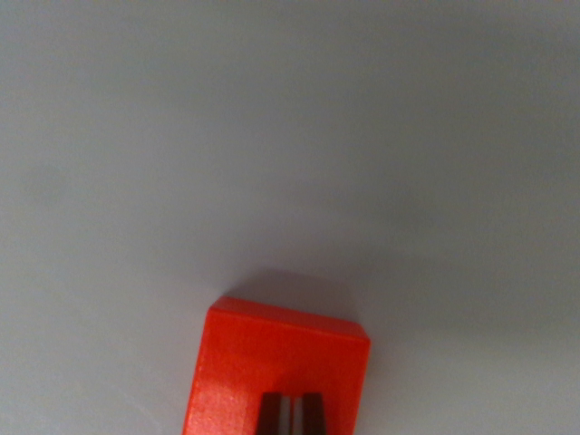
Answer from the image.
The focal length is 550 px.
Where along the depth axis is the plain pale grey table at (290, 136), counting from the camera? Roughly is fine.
16 cm
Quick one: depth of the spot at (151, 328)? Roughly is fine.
16 cm
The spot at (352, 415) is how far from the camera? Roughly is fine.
14 cm
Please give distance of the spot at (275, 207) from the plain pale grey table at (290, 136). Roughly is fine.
2 cm
